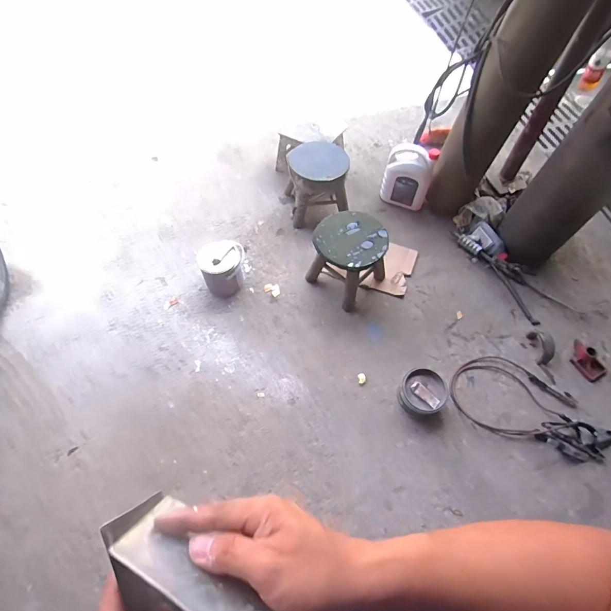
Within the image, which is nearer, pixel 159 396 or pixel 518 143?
pixel 159 396

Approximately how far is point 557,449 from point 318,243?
1085mm

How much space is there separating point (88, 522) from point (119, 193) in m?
1.627

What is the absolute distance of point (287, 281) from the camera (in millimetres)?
1669

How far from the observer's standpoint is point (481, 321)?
5.394 feet

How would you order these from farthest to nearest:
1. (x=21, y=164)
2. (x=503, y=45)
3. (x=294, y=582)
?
(x=21, y=164) > (x=503, y=45) > (x=294, y=582)

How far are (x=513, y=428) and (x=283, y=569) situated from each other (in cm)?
140.2

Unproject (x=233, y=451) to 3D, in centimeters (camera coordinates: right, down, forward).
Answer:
(-24.0, 48.2, 129.1)

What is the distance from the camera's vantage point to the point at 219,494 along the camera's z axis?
1.209 metres

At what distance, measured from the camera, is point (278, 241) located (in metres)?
1.793

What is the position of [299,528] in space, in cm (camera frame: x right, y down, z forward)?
(-0.4, 15.2, 26.5)

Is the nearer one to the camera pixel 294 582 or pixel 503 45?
pixel 294 582

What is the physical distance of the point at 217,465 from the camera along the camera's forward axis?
1.264m

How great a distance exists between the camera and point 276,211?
6.208 ft

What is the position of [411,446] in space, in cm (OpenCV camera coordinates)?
(36.2, 48.4, 133.4)

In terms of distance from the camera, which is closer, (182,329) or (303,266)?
(182,329)

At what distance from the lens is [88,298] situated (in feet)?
5.350

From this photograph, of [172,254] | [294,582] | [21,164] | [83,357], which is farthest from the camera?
[21,164]

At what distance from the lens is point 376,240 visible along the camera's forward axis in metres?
1.430

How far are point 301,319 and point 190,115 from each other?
162.1 cm

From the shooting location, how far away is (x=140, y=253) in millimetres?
1757

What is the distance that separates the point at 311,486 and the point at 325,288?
0.769 metres

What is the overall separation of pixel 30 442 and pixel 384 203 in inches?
69.14
